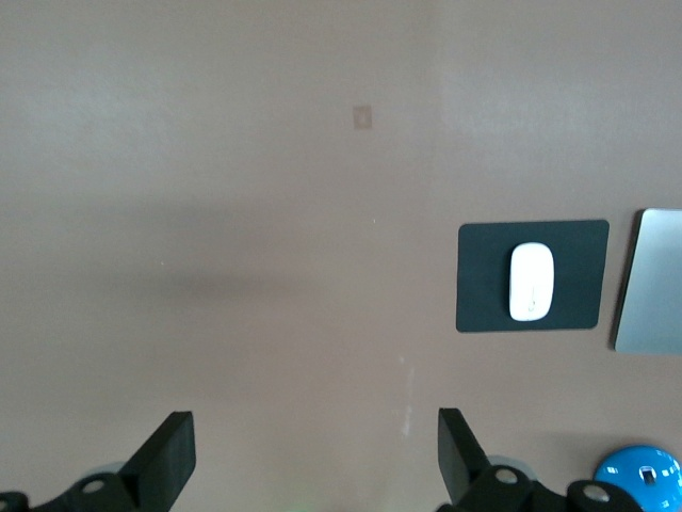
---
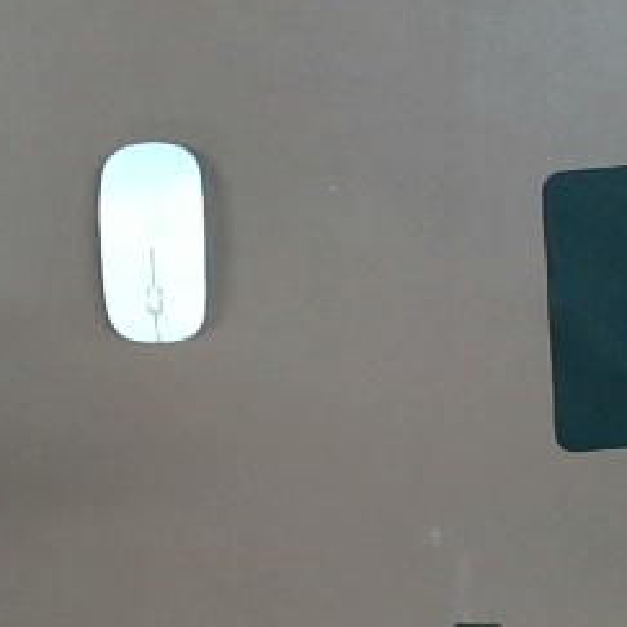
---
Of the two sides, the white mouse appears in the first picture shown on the right.
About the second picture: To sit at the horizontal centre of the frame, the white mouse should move right.
